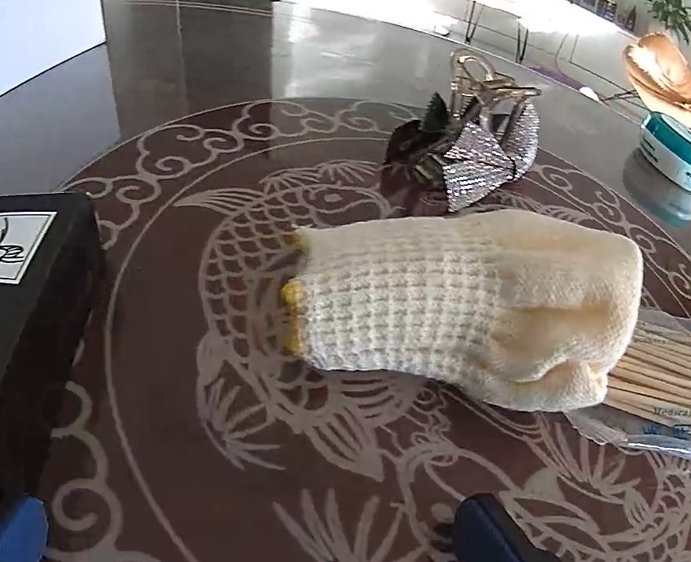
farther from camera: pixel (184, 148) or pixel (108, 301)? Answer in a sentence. Checking pixel (184, 148) against pixel (108, 301), the farther from the camera turns out to be pixel (184, 148).
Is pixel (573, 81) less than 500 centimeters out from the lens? Yes.
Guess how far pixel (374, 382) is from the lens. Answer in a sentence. Pixel (374, 382) is at a depth of 14.4 centimeters.
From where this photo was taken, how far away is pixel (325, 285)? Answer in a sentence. Measured from the camera, pixel (325, 285) is 12.8 centimeters away.
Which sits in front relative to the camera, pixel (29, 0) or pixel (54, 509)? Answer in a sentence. The nearer to the camera, of pixel (29, 0) and pixel (54, 509), is pixel (54, 509).
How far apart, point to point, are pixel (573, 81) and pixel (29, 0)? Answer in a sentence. Pixel (573, 81) and pixel (29, 0) are 255.7 centimeters apart.
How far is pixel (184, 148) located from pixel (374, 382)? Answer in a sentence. distance from pixel (184, 148) to pixel (374, 382) is roughly 15.1 centimeters
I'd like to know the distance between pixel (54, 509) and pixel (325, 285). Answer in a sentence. The estimated distance from pixel (325, 285) to pixel (54, 509) is 9.4 centimeters.
